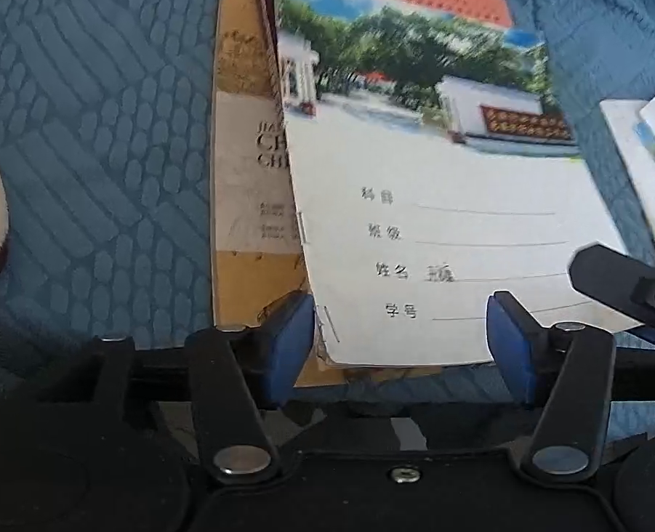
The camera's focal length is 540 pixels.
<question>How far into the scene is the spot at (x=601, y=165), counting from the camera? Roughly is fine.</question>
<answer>338 millimeters</answer>
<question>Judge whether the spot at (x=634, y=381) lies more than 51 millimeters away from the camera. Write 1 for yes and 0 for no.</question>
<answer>1</answer>
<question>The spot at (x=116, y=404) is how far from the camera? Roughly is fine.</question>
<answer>77 millimeters</answer>
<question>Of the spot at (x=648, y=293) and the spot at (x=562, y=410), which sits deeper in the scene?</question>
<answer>the spot at (x=648, y=293)</answer>
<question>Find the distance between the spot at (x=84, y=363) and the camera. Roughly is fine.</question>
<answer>92 millimeters</answer>
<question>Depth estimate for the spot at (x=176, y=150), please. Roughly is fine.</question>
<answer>237 millimeters</answer>
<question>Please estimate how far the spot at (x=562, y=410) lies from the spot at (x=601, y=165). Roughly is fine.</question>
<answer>322 millimeters</answer>
